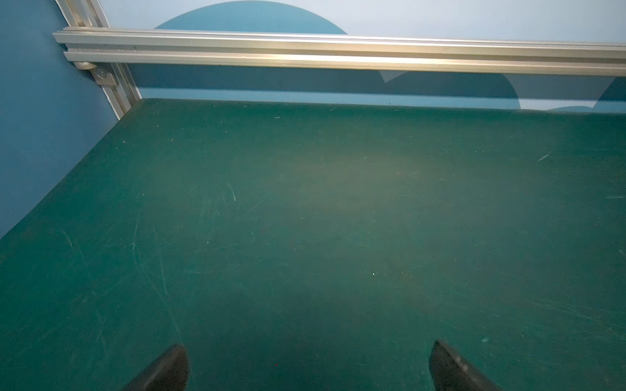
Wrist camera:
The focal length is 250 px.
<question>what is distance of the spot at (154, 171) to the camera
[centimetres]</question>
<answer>Maybe 25.9 centimeters.</answer>
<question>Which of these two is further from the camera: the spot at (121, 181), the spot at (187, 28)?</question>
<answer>The spot at (187, 28) is further.</answer>
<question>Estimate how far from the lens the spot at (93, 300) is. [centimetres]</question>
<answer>The depth is 17.3 centimeters.</answer>
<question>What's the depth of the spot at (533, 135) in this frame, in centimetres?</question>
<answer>About 31.4 centimeters.</answer>
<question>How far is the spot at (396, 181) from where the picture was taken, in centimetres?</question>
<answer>25.6 centimeters from the camera.</answer>
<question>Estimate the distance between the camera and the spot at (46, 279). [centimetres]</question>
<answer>I'd say 18.2 centimeters.</answer>
